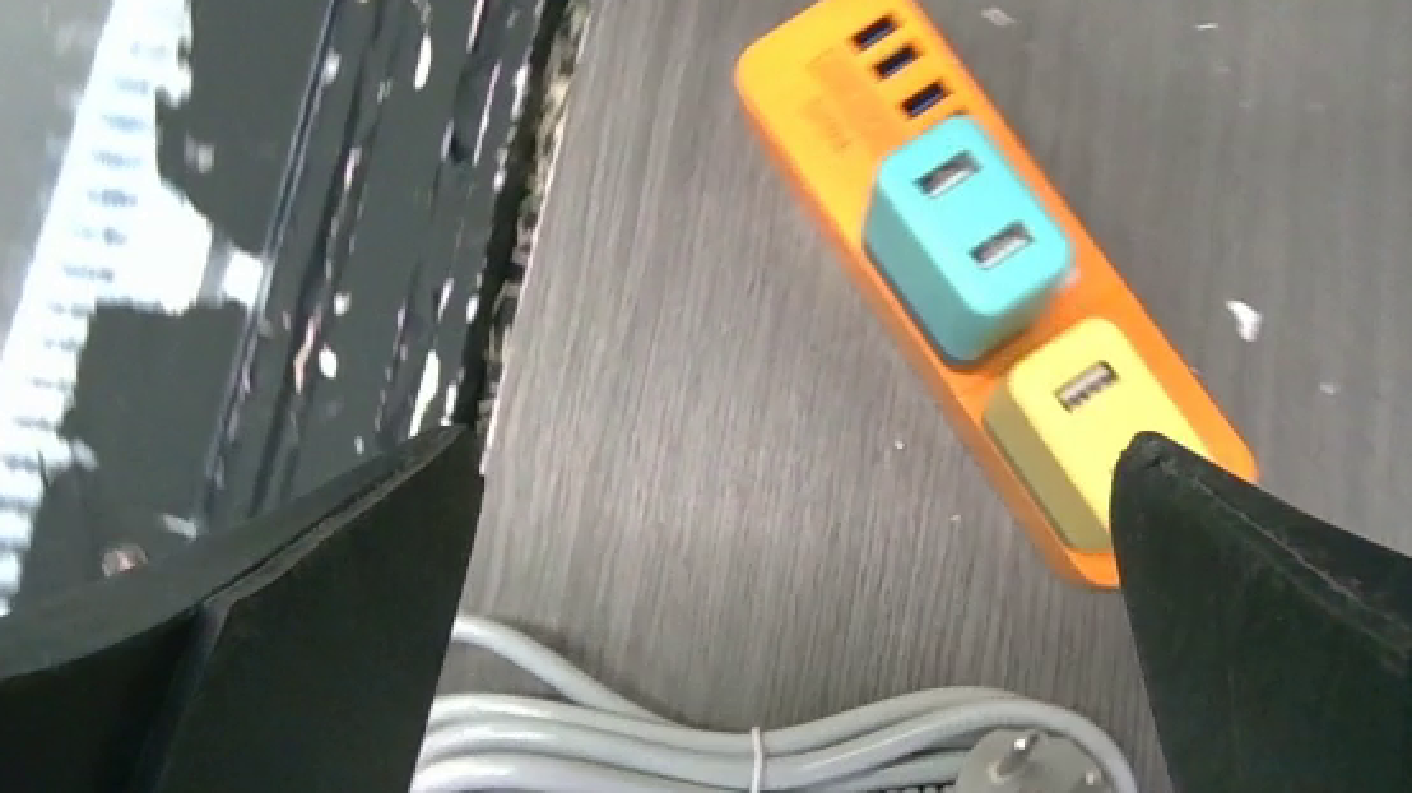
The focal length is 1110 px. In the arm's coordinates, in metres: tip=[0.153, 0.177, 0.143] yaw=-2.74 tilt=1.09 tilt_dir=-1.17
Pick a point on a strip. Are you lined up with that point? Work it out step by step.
Strip: pixel (824, 105)
Spot straight below the gripper: (792, 508)
Gap right in the image ≈ 0.008 m
Gap up in the image ≈ 0.096 m
Image right, in the arm's axes = (cos(yaw), sin(yaw)) = (cos(-2.74), sin(-2.74)) = (-0.920, -0.391)
Image up, in the arm's axes = (-sin(yaw), cos(yaw)) = (0.391, -0.920)
Move = gap right × image right + gap up × image up = 0.008 × (-0.920, -0.391) + 0.096 × (0.391, -0.920) = (0.030, -0.091) m
Target = tip + move = (0.153, 0.177) + (0.030, -0.091) = (0.183, 0.086) m
Length of the move = √(0.030² + (-0.091)²) = 0.096 m
Lined up (within 0.02 m)? 0.096 ≥ 0.02, so no
